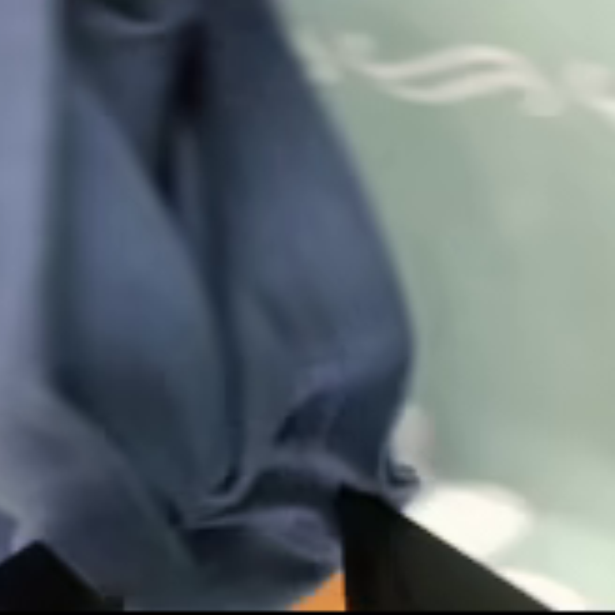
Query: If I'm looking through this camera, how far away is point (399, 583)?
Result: About 0.153 meters from the camera.
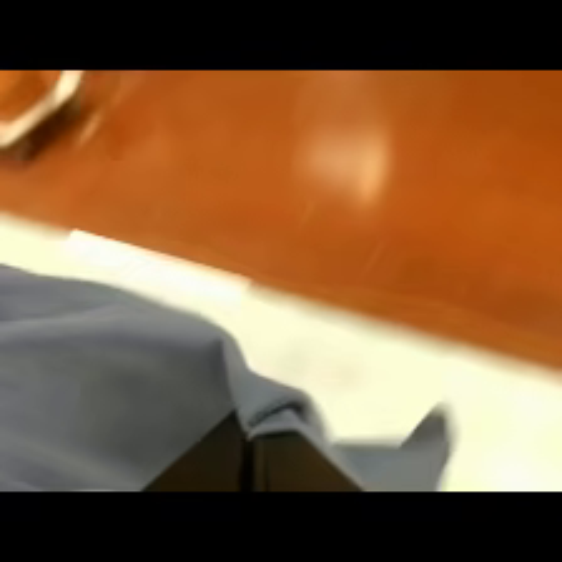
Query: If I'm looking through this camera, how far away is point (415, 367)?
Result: About 0.694 meters from the camera.
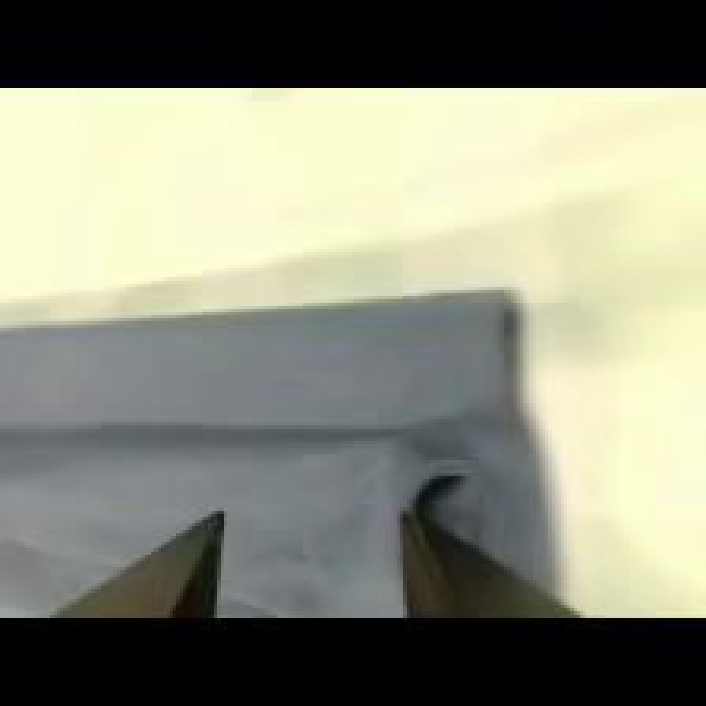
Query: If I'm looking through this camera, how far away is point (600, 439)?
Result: About 0.190 meters from the camera.
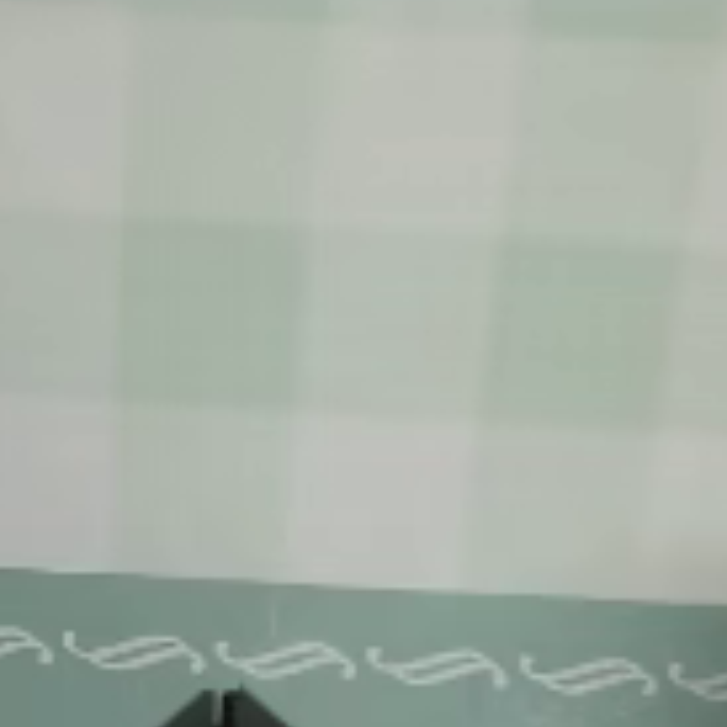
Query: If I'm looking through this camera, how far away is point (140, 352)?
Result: About 0.282 meters from the camera.
